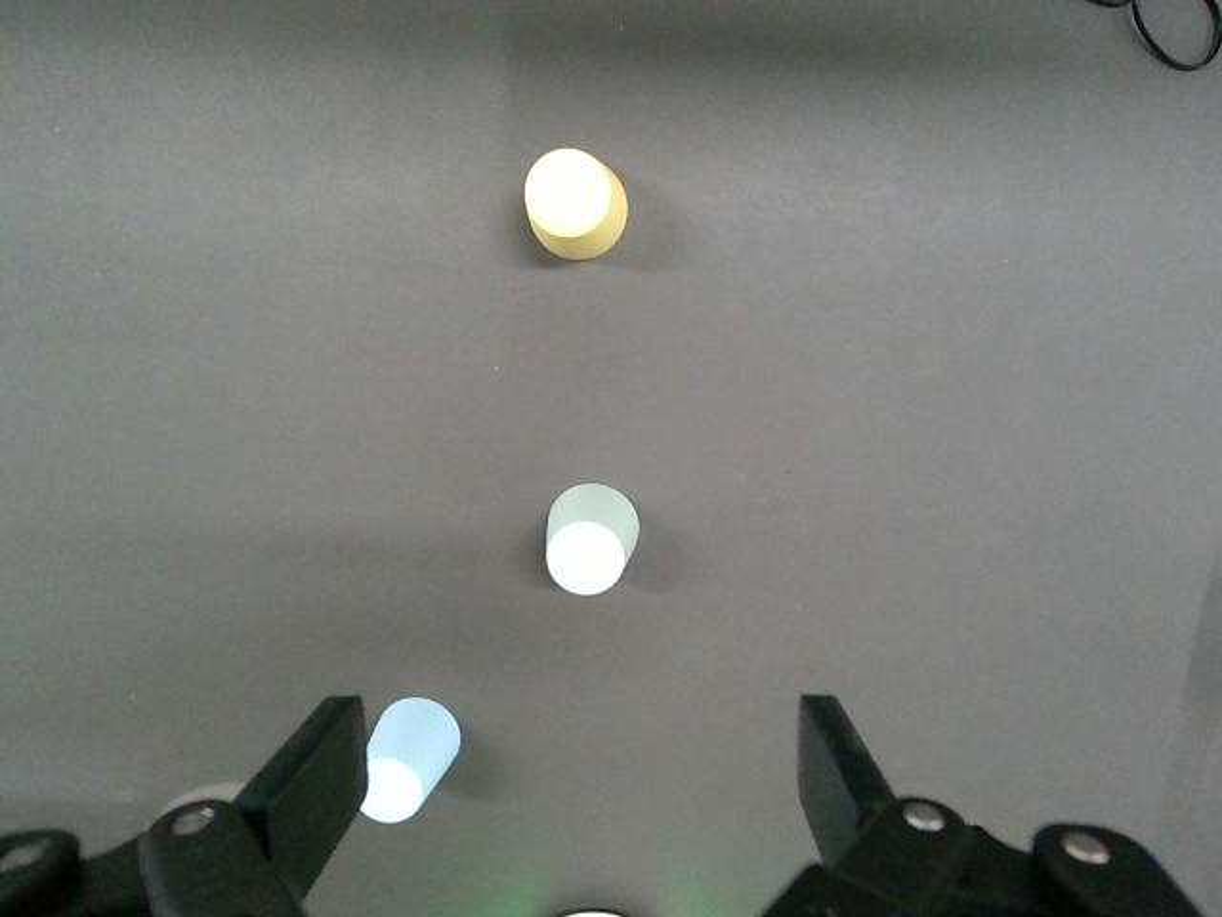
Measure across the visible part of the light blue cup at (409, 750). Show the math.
Physical size ≈ 10.4 cm
Opposite edges: (369, 818), (438, 703)
Size in the image = √((438 − 369)² + (818 − 703)²) = 134 px
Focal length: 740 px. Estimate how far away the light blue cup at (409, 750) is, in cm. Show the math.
Distance = focal length × physical size / size in the image = 740 × 10.4 / 134 = 57.4 cm
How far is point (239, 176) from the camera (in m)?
0.572
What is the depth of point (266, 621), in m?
0.644
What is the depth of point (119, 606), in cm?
64.7
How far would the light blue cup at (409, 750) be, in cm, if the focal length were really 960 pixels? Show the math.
Distance = focal length × physical size / size in the image = 960 × 10.4 / 134 = 74.5 cm
